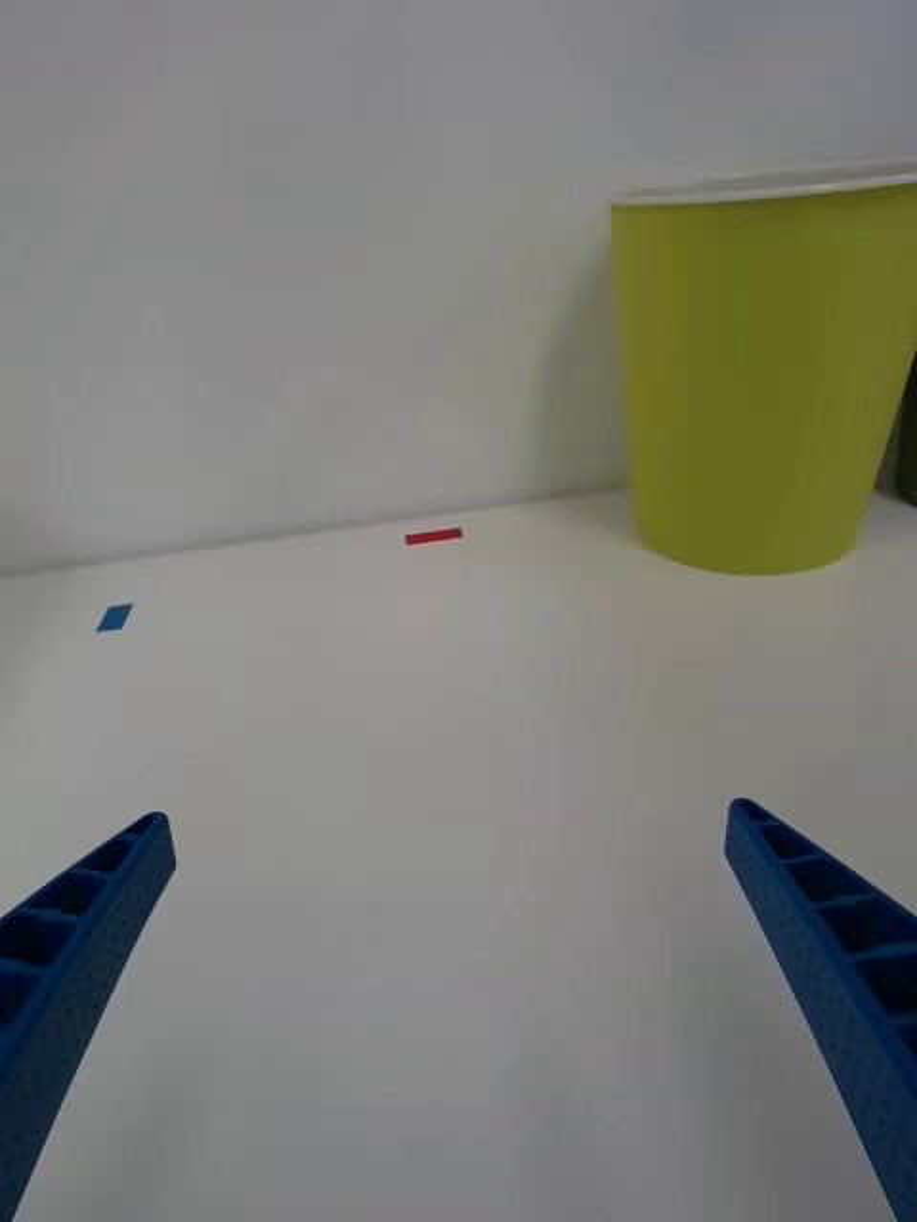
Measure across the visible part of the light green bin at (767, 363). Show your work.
True span ≈ 23.4 cm
Edge pixels: (762, 191), (786, 573)
Span in pixels = √((786 − 762)² + (573 − 191)²) = 383 px
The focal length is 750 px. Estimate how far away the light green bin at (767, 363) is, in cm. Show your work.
Depth = focal length × true span / span in pixels = 750 × 23.4 / 383 = 45.8 cm
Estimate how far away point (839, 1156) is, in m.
0.200
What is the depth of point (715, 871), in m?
0.294
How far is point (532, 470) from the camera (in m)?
0.635
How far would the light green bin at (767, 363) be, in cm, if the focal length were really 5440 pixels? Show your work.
Depth = focal length × true span / span in pixels = 5440 × 23.4 / 383 = 332.4 cm
